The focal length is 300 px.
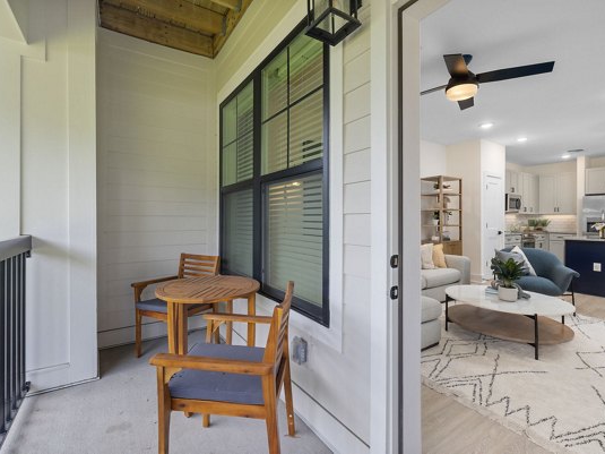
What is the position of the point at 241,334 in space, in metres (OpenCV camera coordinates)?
(-0.58, 1.01, 2.78)

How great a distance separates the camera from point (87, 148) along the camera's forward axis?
224cm

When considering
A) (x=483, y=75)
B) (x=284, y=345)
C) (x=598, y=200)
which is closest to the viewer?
(x=284, y=345)

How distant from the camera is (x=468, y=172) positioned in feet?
19.5

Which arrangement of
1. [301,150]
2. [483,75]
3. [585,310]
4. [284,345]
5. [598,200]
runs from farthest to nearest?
[598,200]
[585,310]
[483,75]
[301,150]
[284,345]

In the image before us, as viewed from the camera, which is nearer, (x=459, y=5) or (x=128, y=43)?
(x=459, y=5)

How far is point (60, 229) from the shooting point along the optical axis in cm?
216

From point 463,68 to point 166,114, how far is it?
293 cm

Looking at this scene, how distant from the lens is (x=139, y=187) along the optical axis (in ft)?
9.80

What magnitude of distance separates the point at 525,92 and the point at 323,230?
3648mm

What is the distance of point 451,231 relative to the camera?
6131 millimetres

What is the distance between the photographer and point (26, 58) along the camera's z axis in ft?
6.75

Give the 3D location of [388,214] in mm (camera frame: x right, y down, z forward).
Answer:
(367, -54, 1284)

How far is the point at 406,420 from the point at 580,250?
5.78 metres

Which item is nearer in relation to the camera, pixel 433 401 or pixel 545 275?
pixel 433 401

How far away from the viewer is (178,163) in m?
3.21

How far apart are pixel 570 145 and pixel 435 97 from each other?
4117 mm

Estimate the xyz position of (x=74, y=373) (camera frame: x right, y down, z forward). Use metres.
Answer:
(-1.71, 1.09, 2.19)

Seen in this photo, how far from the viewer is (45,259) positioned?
2116mm

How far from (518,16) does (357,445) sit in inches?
125

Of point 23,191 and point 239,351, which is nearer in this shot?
point 239,351

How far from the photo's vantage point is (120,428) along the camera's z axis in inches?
68.7

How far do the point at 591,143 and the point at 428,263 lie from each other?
4.40 metres
